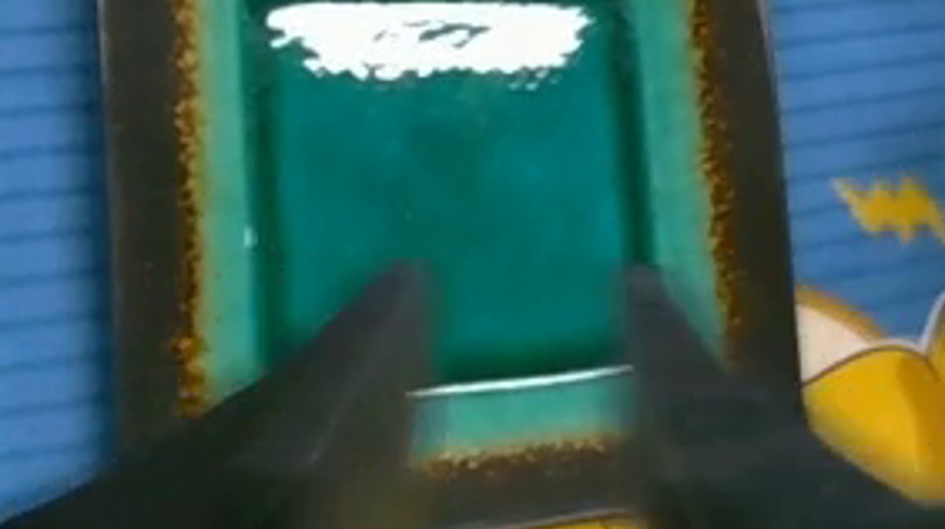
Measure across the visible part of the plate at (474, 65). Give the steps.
Real size ~ 20.4 cm
Opposite edges: (112, 188), (778, 157)
Apparent size = sqrt((778 - 112)**2 + (188 - 157)**2) = 667 px
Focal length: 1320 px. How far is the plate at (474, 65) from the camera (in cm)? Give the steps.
Distance = focal length * real size / apparent size = 1320 * 20.4 / 667 = 40.4 cm
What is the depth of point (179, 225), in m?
0.359
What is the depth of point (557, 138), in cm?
40.8
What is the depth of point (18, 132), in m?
0.360
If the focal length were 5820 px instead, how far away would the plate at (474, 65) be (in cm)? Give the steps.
Distance = focal length * real size / apparent size = 5820 * 20.4 / 667 = 178.0 cm
